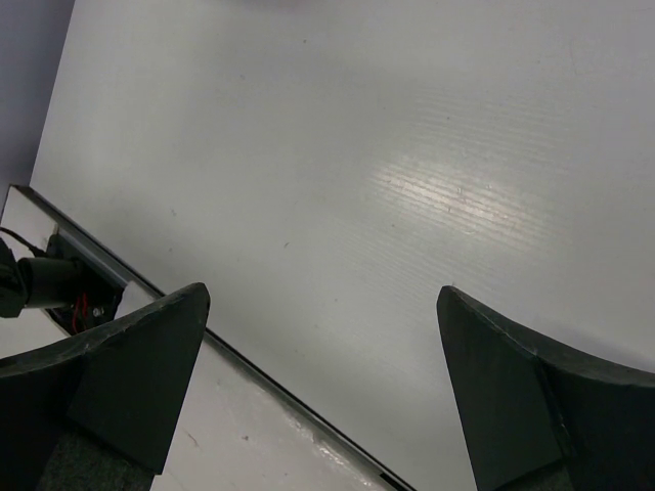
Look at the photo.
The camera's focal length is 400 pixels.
The point at <420, 407> is at a depth of 26.4 centimetres.
Checking the point at <32, 445> against the point at <604, 325>, the farther from the camera turns out to be the point at <604, 325>.
In the comparison between the point at <380, 279> and the point at <44, 443>, the closer to the camera is the point at <44, 443>.
The point at <191, 61> has a depth from the camera of 43.6 centimetres.
The camera is separated from the point at <542, 275> by 23.1 centimetres.
